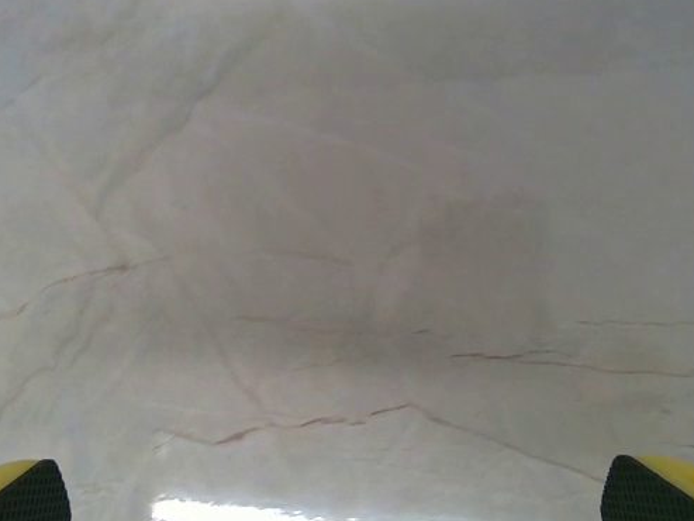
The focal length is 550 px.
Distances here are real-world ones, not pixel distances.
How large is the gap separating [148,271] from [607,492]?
0.12 m

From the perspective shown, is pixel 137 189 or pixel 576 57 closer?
pixel 576 57

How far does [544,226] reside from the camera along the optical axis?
0.12m

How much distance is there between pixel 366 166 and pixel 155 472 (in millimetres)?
98

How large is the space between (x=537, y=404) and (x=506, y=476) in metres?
0.02

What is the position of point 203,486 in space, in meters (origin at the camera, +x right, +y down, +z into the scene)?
(-0.038, 0.060, 0.143)

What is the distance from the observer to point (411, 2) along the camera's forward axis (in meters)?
0.13

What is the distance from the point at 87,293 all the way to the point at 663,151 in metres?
0.14

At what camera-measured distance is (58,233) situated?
0.492 feet

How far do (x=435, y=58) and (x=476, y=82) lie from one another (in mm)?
11

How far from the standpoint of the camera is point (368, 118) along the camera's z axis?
0.13m

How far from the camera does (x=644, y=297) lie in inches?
4.65

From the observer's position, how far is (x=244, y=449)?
0.14 meters

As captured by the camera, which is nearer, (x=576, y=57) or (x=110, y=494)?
(x=576, y=57)

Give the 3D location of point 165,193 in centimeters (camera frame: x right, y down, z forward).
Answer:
(-4.7, -1.7, 14.2)

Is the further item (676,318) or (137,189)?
(137,189)

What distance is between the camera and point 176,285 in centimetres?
14.2

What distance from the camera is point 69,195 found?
149mm

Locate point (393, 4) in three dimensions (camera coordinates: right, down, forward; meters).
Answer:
(0.010, -0.058, 0.128)

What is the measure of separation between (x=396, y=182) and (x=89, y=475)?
11.7cm

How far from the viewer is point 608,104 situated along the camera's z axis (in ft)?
0.39
